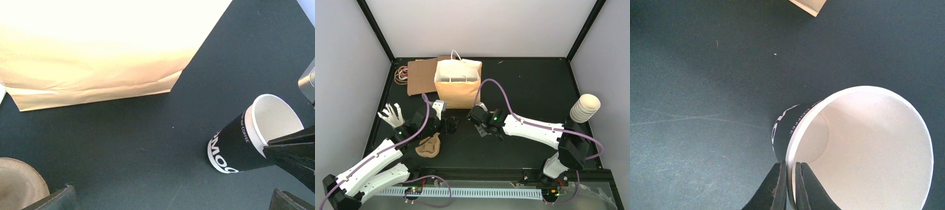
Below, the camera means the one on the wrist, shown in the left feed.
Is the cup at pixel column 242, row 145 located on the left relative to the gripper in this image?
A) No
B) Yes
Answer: A
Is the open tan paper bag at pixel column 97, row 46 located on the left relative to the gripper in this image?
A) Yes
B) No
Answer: A
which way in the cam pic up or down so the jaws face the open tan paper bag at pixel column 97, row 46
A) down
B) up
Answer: B
